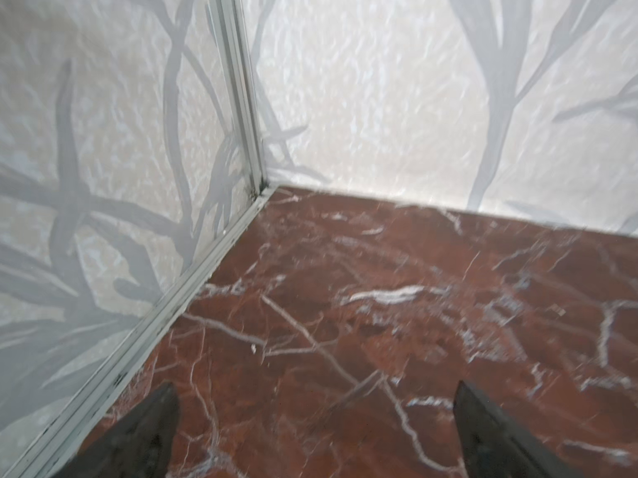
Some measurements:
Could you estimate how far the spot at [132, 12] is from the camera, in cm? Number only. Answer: 29.1
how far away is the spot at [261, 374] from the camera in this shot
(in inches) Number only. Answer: 10.2
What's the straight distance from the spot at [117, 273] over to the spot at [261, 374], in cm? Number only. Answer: 20.9
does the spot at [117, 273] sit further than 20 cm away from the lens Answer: yes
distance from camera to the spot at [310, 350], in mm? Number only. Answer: 276
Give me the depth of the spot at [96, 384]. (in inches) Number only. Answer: 11.8
